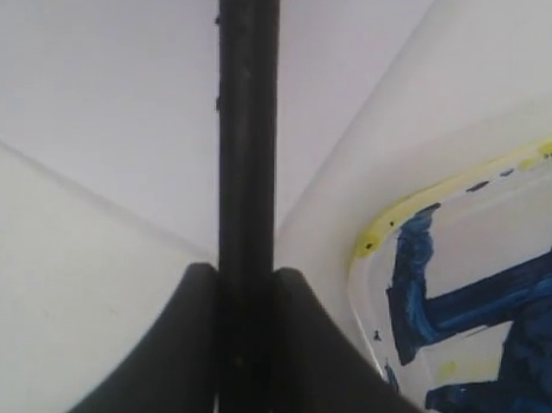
Q1. Of the brush handle located at (x=251, y=106) and the spot at pixel (x=507, y=89), which is a longer way from the camera?
A1. The spot at pixel (x=507, y=89).

Q2. Distance of the spot at pixel (x=430, y=110) from the lens?
A2. 19.1 centimetres.

Q3. At what distance from the camera does the spot at pixel (x=395, y=137) appear?
A3. 19.2 centimetres.

Q4. Less than 40 centimetres between the lens and the spot at pixel (x=536, y=231)? Return a boolean.
A4. True

Q5. what is distance between the spot at pixel (x=370, y=251) and the brush handle located at (x=251, y=106)
A5. 11.4 centimetres.

Q6. Distance of the spot at pixel (x=47, y=309) from the lens?
A6. 19.2 centimetres.

Q7. what's the real distance the spot at pixel (x=47, y=309) to the spot at pixel (x=430, y=110)
A7. 14.2 centimetres.

Q8. how far away is the spot at pixel (x=370, y=251) from the camera in this shot
A8. 20.1 centimetres.

